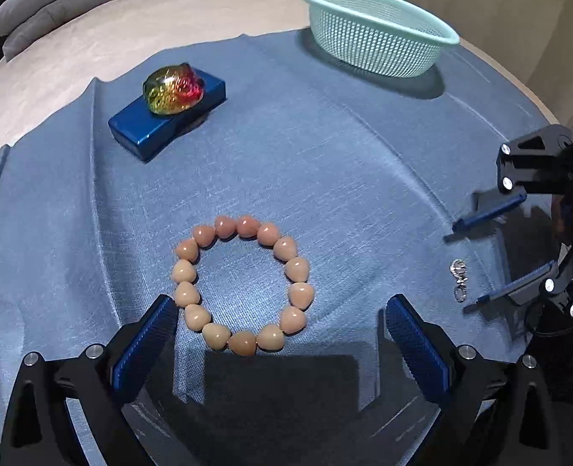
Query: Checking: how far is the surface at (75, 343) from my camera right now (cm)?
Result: The depth is 9.9 cm.
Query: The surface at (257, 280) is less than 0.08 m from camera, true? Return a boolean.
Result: false
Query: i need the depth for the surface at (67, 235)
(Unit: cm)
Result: It's about 12.3 cm away.
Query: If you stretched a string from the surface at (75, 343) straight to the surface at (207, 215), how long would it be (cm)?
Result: About 11.0 cm, straight-line.
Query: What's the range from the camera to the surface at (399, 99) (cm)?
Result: Roughly 21.8 cm.
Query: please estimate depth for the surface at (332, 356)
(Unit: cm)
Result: Approximately 11.6 cm.
